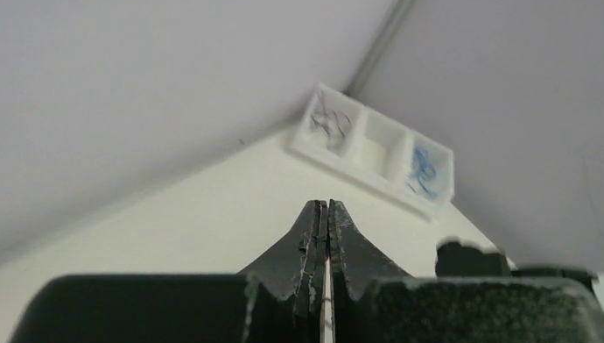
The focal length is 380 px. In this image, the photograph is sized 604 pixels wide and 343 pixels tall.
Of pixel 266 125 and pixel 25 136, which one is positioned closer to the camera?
pixel 25 136

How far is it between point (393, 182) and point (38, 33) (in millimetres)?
640

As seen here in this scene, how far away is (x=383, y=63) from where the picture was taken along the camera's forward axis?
3.111 ft

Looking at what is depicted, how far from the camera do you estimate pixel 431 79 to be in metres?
0.878

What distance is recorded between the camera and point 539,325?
1.14 inches

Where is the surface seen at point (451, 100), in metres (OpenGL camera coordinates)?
(0.352, 0.167, -0.867)

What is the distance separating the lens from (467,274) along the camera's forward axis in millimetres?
351

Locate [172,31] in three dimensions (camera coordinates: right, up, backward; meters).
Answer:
(-0.157, 0.172, -0.473)

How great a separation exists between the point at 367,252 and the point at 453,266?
12.27 inches

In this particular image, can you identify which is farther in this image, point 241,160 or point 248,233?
point 241,160

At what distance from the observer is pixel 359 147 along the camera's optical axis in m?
0.810

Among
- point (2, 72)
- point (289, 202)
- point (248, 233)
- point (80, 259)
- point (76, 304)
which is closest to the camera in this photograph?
point (76, 304)

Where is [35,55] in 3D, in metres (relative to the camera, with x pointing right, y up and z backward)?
(-0.255, 0.111, -0.380)

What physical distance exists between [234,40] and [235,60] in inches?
1.68

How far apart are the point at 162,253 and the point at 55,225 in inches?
5.96

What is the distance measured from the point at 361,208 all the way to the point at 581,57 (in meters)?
0.508

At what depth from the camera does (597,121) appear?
2.226 ft

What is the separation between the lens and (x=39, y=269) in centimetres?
53.2

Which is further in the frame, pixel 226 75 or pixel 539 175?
pixel 539 175

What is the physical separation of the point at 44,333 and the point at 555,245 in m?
1.012

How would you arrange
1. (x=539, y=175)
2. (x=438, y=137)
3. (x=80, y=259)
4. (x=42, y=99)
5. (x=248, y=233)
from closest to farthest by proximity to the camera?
(x=42, y=99)
(x=80, y=259)
(x=248, y=233)
(x=539, y=175)
(x=438, y=137)

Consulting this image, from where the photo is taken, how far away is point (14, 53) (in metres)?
0.365

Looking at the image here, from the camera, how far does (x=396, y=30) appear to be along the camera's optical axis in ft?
2.918
